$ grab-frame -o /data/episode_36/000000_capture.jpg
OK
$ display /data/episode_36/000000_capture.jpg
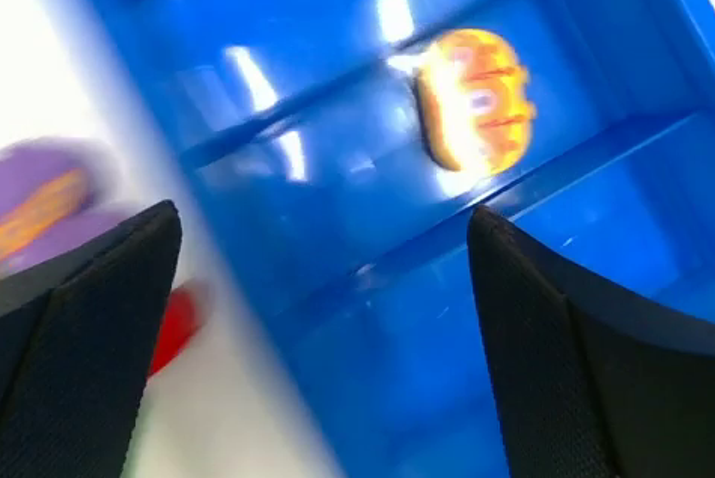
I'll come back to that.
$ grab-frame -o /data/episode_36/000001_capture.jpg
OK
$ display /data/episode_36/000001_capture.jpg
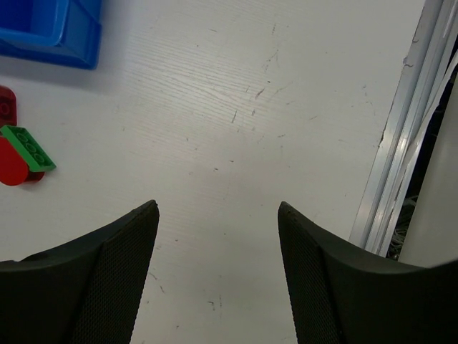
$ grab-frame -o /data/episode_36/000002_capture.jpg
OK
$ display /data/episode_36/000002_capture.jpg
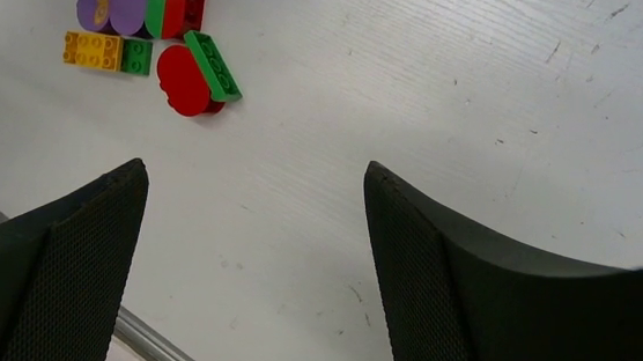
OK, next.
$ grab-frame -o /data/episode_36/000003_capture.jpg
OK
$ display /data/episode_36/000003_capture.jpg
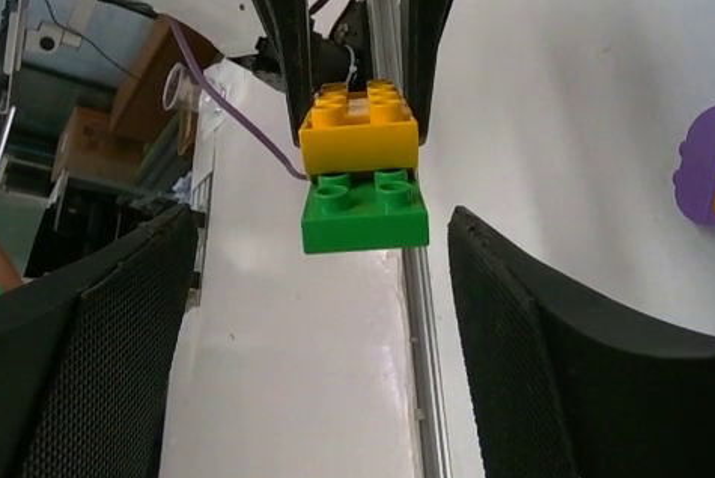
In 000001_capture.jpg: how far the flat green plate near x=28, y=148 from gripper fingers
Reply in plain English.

30.0 cm.

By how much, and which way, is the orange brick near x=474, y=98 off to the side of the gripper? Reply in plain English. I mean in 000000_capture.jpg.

6.2 cm right, roughly.

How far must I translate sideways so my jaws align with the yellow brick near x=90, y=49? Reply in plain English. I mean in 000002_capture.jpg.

Around 16.3 cm left.

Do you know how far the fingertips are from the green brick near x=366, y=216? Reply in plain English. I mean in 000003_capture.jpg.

The gap is 1.2 cm.

